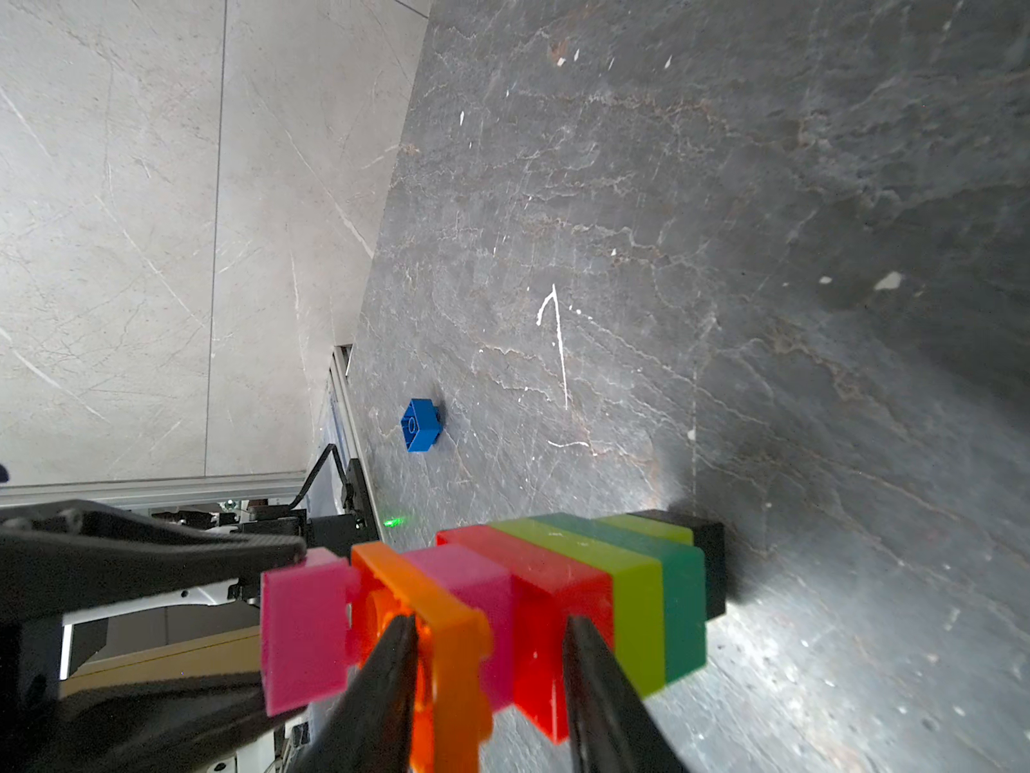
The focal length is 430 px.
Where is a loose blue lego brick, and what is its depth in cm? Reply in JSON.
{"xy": [420, 426], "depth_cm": 36.4}
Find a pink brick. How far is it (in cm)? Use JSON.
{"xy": [303, 636], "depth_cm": 12.1}
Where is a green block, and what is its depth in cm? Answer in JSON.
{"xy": [630, 589], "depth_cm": 12.1}
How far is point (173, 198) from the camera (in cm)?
51.2
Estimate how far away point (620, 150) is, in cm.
21.5
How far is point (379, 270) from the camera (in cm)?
53.4
